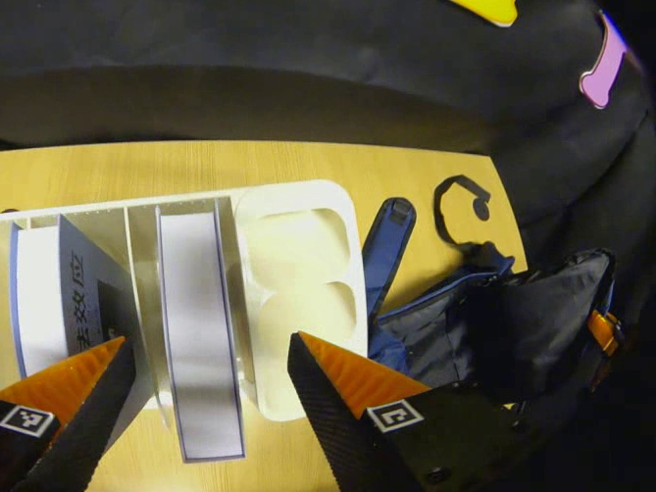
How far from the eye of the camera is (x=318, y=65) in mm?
281

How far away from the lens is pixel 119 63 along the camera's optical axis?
8.09 inches

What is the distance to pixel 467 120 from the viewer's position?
0.44 m

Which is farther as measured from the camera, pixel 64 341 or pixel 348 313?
pixel 348 313

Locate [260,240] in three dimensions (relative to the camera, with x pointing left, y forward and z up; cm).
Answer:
(4.5, 20.6, 0.4)

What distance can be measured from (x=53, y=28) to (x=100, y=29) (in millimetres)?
50

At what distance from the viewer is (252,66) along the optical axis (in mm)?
265

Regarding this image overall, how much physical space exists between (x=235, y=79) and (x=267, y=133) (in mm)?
131

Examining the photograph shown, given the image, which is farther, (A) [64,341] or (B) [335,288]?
(B) [335,288]

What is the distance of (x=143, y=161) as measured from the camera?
1.154ft

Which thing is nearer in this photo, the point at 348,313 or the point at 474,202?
the point at 348,313

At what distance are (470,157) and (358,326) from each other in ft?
1.67

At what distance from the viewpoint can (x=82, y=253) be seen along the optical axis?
0.14m

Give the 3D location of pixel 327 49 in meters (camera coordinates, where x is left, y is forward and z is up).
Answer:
(-0.018, 0.261, 0.222)

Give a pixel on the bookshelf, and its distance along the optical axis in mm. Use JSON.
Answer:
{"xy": [310, 247], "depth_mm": 220}

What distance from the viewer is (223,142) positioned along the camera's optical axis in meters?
0.40

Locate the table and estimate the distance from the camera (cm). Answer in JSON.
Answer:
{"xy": [178, 165], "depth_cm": 36.9}

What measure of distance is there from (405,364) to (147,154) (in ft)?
1.56

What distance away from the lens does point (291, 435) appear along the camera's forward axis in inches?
12.83
